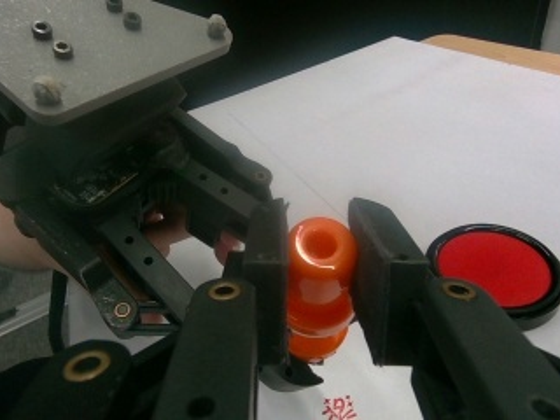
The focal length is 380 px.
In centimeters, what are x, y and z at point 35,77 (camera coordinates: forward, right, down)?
(8.6, -5.5, -3.0)

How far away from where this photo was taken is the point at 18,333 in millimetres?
1233

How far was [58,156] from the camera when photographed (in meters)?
0.12

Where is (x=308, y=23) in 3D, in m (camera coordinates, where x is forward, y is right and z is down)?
(0.607, 0.047, -0.299)

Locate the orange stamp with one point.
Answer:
(317, 284)

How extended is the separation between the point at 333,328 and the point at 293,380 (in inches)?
1.29

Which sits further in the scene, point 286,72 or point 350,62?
point 286,72

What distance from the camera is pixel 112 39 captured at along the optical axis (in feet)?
0.32

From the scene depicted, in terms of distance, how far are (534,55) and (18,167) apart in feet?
1.86

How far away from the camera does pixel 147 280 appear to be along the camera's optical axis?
12.6 cm

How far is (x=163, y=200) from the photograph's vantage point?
15.9 cm

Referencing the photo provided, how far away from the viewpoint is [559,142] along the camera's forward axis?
0.30 m

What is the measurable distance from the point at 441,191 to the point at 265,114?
0.24 m

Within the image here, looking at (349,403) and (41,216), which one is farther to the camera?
(349,403)

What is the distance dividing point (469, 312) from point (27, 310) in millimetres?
1559

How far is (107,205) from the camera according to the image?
0.434 feet

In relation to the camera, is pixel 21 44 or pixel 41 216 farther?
pixel 41 216

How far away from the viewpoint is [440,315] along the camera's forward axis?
0.202ft
